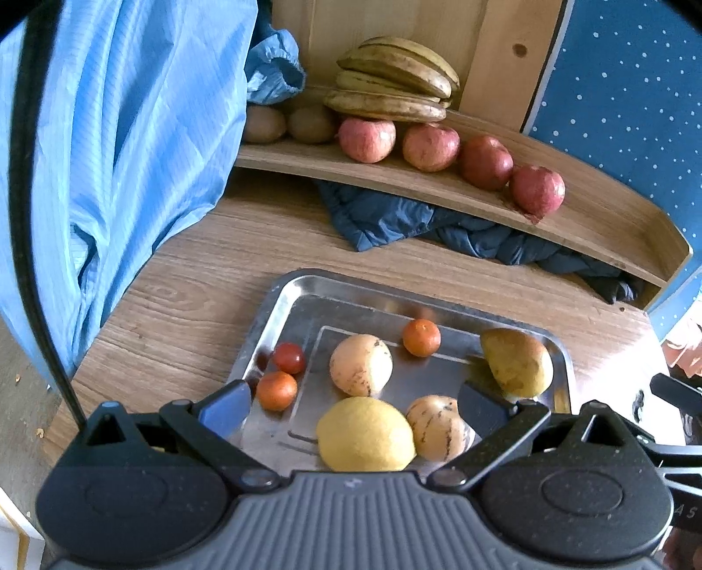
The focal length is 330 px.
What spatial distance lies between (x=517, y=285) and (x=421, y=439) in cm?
25.1

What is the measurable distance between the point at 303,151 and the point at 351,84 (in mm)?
100

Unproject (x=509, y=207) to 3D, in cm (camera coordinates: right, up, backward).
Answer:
(18.5, 11.5, -34.5)

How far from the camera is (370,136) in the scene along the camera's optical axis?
314mm

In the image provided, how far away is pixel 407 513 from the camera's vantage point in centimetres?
4.9

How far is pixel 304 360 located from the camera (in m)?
0.252

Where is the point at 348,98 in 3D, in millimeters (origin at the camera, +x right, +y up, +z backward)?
(-7, 223, -302)

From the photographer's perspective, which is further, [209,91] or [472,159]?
[472,159]

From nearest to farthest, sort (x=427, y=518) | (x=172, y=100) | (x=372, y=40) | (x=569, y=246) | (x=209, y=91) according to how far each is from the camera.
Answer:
(x=427, y=518), (x=172, y=100), (x=209, y=91), (x=372, y=40), (x=569, y=246)

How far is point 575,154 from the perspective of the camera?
0.345 metres

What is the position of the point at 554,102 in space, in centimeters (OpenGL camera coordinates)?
(26.3, 26.4, -30.4)

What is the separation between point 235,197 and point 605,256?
19.60 inches

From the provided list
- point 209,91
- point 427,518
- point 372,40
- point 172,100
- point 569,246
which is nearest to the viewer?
point 427,518

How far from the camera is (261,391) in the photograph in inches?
8.68

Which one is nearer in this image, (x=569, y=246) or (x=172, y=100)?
(x=172, y=100)

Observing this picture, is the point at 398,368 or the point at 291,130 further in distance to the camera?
the point at 291,130

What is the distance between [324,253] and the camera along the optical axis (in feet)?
1.141

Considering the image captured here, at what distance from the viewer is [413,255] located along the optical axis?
1.203 ft

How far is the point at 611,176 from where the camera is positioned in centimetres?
35.1

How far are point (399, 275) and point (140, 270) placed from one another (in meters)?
0.286

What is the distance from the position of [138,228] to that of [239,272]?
0.395 feet

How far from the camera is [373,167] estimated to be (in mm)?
352

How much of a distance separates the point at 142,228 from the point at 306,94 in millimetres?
253
